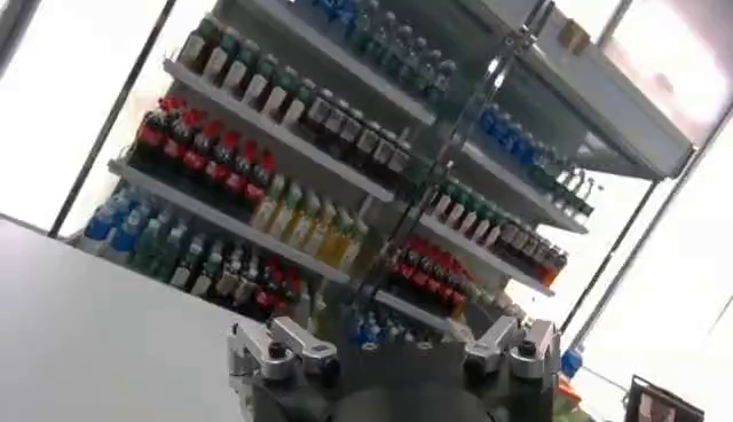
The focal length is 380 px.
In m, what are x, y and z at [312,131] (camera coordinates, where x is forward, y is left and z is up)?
(1.392, 0.205, 0.311)

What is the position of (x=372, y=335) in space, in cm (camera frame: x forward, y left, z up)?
(154.1, -2.1, -48.7)

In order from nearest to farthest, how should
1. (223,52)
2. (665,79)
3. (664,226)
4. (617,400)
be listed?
(223,52) < (665,79) < (664,226) < (617,400)

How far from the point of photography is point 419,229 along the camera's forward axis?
1.857m

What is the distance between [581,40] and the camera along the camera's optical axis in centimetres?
149.7

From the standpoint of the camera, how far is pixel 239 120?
149.2 centimetres

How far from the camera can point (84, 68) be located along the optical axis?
1626 mm

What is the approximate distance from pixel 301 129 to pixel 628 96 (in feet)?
4.624

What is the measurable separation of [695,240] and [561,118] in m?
1.732

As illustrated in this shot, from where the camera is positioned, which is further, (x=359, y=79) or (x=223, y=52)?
(x=359, y=79)

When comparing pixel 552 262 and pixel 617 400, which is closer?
pixel 552 262

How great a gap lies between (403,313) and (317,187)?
0.714 m

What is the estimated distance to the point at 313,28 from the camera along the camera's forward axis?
1269 millimetres

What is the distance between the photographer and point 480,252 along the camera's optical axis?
1.644 meters

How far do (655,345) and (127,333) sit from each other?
3.589 m

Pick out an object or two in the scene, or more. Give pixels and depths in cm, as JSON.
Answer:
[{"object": "shelves", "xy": [345, 173], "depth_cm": 138.8}]

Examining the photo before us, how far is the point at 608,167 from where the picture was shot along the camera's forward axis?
1.997 m

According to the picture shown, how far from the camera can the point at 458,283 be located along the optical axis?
1.652 meters
